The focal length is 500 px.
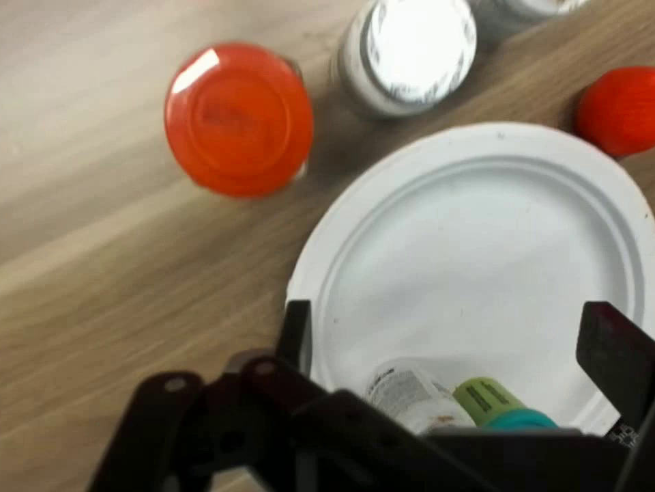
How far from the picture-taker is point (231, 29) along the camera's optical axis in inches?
9.55

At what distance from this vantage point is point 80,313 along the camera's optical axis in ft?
0.871

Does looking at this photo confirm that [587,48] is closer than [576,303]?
Yes

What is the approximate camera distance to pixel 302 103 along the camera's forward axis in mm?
150

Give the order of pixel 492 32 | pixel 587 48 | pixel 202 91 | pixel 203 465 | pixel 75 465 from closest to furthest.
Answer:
pixel 203 465 → pixel 202 91 → pixel 492 32 → pixel 587 48 → pixel 75 465

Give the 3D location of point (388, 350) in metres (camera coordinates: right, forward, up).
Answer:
(0.035, 0.286, -0.060)

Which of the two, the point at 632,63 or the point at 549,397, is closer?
the point at 632,63

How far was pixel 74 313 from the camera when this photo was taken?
0.265 meters

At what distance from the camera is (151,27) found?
0.239 meters

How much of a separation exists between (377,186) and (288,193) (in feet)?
0.158

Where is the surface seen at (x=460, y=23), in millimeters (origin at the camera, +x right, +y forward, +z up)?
(46, 172, 77)

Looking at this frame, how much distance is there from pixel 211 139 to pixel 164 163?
0.375 feet

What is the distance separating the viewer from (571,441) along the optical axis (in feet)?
0.301

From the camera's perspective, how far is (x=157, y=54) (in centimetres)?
24.2

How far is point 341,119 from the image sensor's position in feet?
0.842

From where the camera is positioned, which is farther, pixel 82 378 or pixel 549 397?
pixel 549 397

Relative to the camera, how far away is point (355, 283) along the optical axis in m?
0.273

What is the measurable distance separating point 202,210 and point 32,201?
0.080 metres

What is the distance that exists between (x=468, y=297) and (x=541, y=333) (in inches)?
2.11

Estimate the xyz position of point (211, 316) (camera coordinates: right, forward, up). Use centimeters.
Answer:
(-6.2, 27.3, -3.8)

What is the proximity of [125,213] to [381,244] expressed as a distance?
0.131 meters

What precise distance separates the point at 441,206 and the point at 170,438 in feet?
0.677

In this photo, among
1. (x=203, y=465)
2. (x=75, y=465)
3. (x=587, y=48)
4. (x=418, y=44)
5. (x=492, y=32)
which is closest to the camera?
(x=203, y=465)
